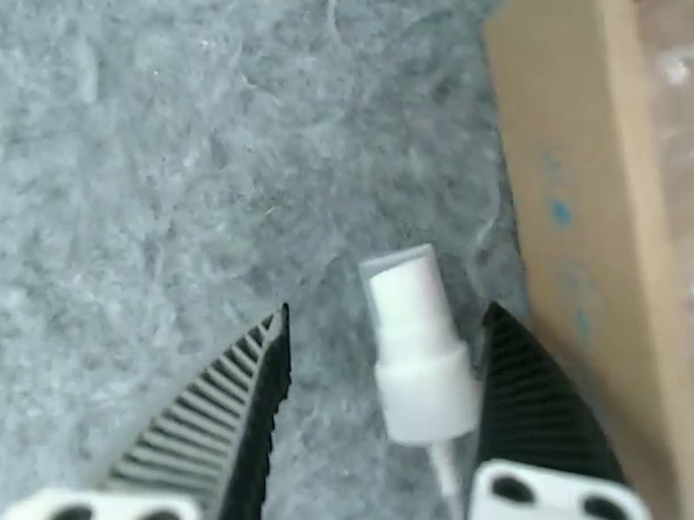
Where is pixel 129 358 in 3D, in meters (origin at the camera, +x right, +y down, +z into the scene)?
(-0.053, 0.024, 0.128)

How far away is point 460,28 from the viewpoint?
12.5 centimetres

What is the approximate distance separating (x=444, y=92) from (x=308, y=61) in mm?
33

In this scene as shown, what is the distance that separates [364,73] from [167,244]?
6.3 cm

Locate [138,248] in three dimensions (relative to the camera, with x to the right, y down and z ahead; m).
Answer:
(-0.050, -0.003, 0.127)

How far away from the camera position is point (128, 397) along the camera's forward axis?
12.8 centimetres

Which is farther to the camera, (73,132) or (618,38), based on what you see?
(73,132)

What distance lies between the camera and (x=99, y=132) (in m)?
0.126

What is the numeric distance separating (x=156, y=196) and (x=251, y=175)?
0.023 meters

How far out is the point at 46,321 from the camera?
0.127 m

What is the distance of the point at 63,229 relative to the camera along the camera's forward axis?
12.7cm

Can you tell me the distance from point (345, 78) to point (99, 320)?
83 mm

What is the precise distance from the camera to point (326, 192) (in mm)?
127

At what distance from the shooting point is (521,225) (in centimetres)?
12.6

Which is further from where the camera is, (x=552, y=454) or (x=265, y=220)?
(x=265, y=220)

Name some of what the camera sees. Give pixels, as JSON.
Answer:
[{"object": "cardboard box", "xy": [579, 203]}]

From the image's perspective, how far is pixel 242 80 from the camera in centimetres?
12.5

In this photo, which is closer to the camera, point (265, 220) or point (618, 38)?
point (618, 38)
